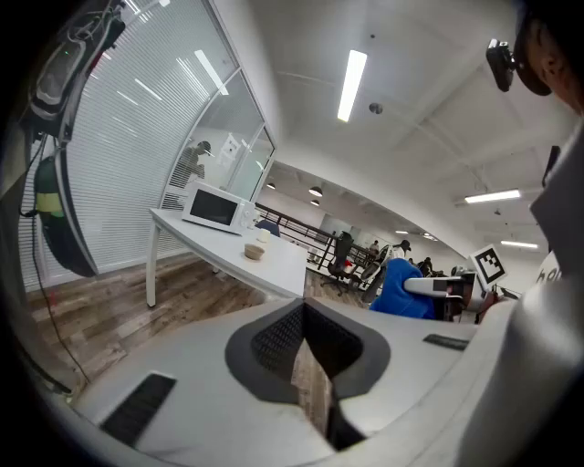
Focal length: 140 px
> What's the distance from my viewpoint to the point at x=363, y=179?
9.2 feet
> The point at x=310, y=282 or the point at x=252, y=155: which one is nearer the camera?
the point at x=252, y=155
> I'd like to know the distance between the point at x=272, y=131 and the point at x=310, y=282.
9.6 feet
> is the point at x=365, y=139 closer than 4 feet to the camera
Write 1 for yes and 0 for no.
0
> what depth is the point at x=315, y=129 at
9.1 feet
